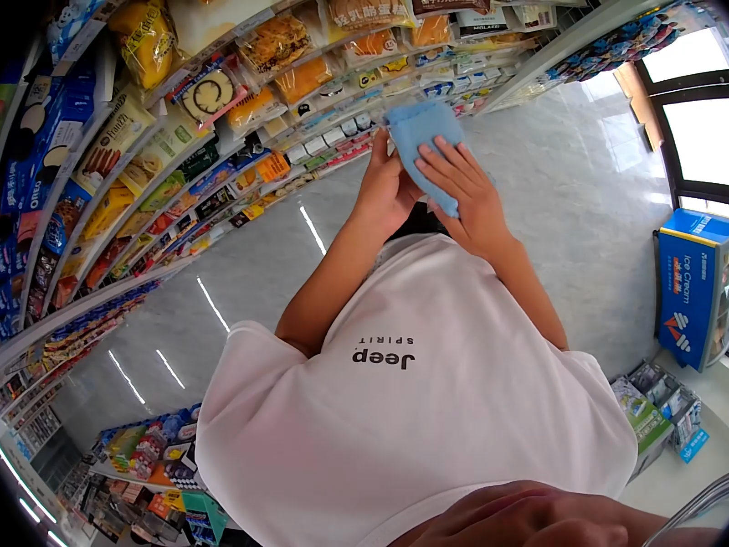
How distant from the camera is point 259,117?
1.599 ft

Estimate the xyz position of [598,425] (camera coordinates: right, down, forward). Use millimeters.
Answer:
(218, 144, 163)

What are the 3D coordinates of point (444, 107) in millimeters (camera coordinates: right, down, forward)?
(107, -228, 324)

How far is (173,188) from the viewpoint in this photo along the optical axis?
0.55 m

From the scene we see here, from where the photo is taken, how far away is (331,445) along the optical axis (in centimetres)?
15.3

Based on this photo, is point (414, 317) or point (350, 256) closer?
point (414, 317)

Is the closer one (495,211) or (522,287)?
(495,211)

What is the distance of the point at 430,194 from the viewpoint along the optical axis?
0.31m

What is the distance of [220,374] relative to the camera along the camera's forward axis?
0.739ft

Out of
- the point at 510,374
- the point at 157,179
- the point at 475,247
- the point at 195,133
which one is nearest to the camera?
the point at 510,374

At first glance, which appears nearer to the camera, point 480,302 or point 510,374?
point 510,374

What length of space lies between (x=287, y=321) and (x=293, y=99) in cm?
43.2

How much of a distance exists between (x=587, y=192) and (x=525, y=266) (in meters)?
1.58

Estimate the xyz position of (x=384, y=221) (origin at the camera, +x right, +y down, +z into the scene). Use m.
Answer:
(0.025, -0.065, 0.349)

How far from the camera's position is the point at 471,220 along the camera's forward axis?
1.055 feet

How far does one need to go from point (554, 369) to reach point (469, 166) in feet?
0.85

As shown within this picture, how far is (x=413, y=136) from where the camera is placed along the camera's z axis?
31.4 cm

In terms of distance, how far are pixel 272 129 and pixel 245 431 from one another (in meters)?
0.69

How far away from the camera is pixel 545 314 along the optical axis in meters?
0.36

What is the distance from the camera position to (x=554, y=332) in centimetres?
36.6

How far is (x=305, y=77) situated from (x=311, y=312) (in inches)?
17.96

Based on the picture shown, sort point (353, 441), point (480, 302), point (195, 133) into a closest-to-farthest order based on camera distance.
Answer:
point (353, 441) < point (480, 302) < point (195, 133)

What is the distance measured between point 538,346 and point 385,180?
0.26 m
